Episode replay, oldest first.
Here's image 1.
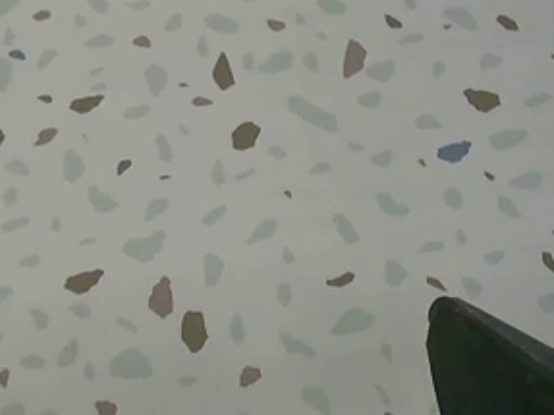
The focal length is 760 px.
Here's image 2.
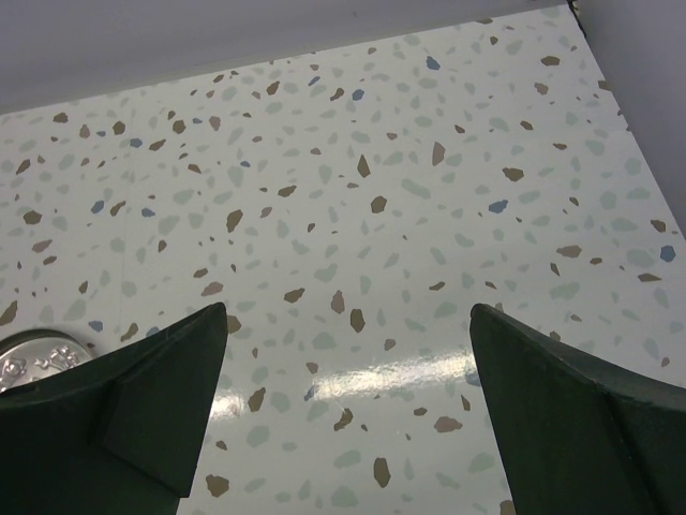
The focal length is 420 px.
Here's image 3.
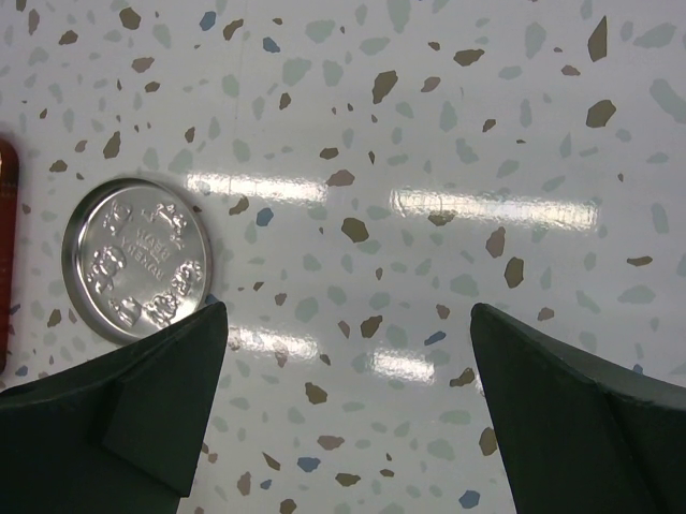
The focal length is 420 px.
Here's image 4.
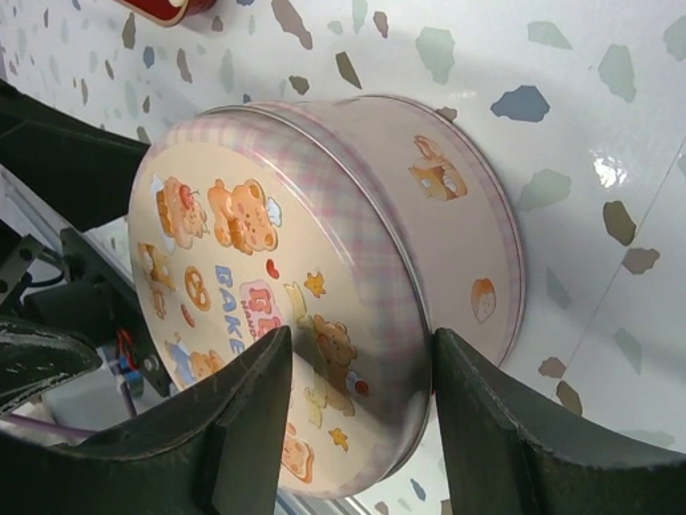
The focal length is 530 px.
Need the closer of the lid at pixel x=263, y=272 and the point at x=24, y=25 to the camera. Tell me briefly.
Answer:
That would be the lid at pixel x=263, y=272.
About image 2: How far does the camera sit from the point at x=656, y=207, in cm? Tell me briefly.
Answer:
Roughly 37.3 cm.
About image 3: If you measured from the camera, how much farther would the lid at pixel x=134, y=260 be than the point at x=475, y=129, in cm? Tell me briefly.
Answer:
About 7.1 cm.
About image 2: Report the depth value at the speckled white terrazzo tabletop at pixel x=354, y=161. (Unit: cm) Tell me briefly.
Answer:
41.9 cm.
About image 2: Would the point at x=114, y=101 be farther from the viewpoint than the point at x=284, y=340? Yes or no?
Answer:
Yes
